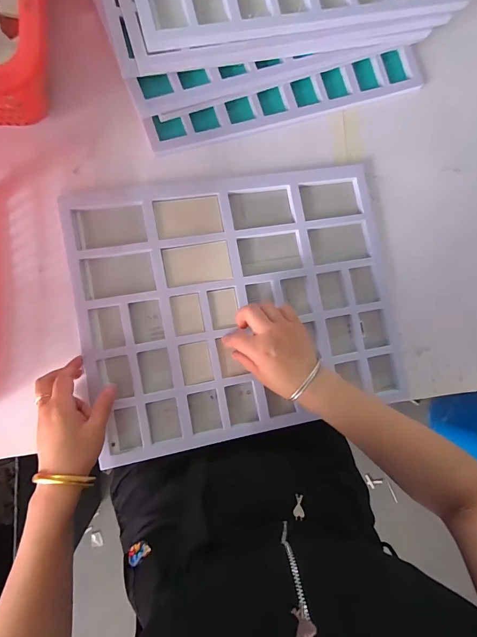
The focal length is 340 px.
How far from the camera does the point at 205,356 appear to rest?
1.496 ft

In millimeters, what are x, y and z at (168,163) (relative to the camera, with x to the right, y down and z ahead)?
(-94, -209, 463)

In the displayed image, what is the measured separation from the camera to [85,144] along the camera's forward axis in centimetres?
45.6

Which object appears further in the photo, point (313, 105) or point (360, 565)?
point (313, 105)

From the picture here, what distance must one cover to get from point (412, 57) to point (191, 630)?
0.796 m

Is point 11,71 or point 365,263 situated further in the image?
point 365,263

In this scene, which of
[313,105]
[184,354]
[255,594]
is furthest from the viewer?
[313,105]

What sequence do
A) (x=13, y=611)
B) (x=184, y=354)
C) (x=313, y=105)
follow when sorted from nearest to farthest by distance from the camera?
(x=13, y=611)
(x=184, y=354)
(x=313, y=105)

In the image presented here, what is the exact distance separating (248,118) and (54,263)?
0.336 meters

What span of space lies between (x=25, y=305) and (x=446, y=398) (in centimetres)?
129.8

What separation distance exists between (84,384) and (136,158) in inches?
11.96

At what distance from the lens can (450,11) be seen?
450 millimetres

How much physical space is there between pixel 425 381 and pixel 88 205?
534mm

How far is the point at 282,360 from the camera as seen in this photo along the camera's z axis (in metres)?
0.384

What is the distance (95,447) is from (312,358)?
10.33 inches

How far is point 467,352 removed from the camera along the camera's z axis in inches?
20.47

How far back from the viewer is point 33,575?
1.040ft

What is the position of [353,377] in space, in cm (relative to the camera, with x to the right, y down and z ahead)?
(16.6, 8.6, 49.5)

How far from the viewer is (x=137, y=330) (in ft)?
1.503

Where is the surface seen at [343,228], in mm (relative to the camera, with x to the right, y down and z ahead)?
(153, -131, 500)

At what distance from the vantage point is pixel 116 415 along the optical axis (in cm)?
44.0

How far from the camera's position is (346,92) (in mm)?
514

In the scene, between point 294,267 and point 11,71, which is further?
point 294,267
